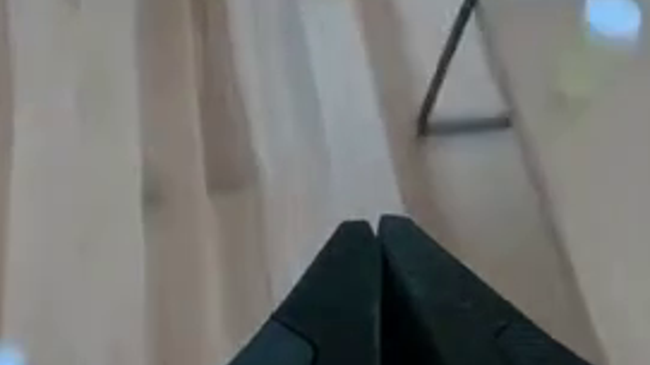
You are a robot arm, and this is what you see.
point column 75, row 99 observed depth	554 mm
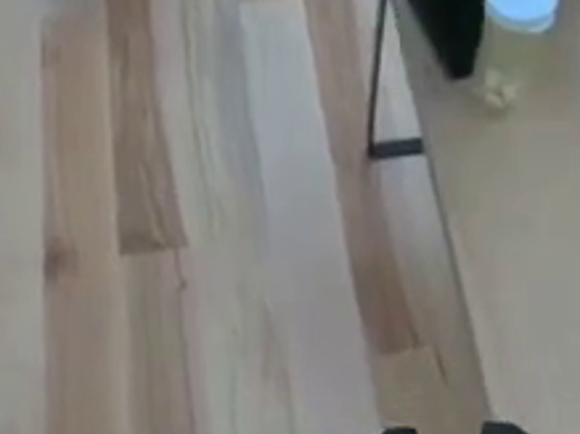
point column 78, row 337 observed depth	485 mm
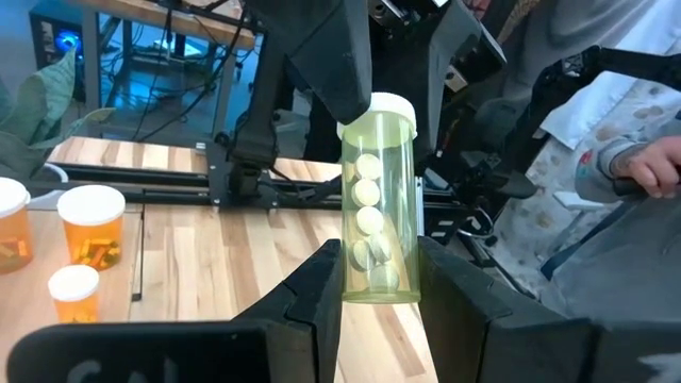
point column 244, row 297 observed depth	509 mm
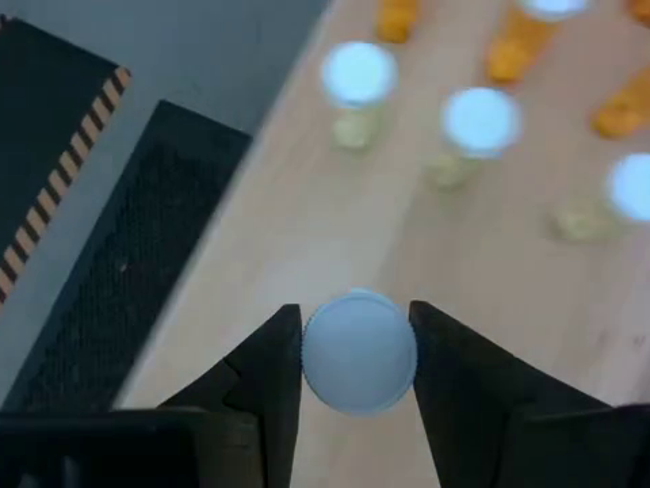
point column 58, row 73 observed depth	1332 mm
